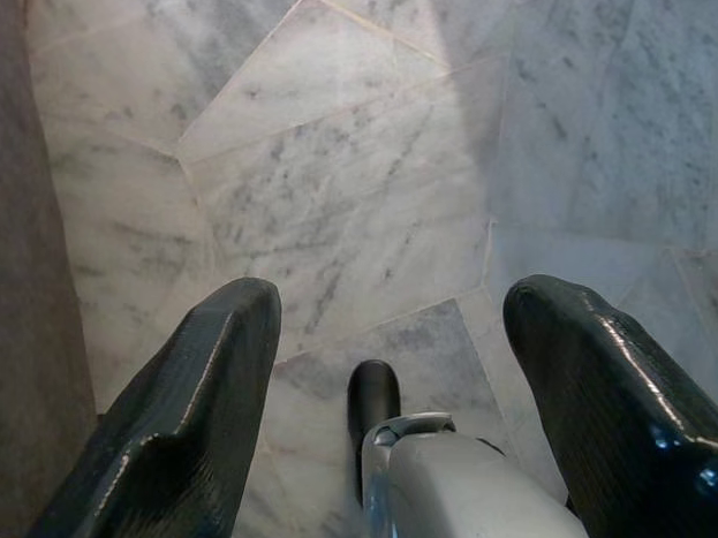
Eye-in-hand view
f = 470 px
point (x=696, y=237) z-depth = 664 mm.
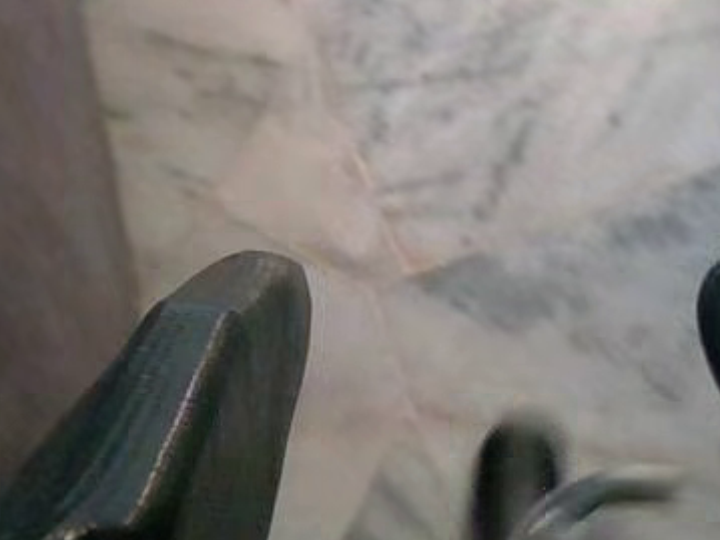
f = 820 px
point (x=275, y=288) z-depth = 92 mm.
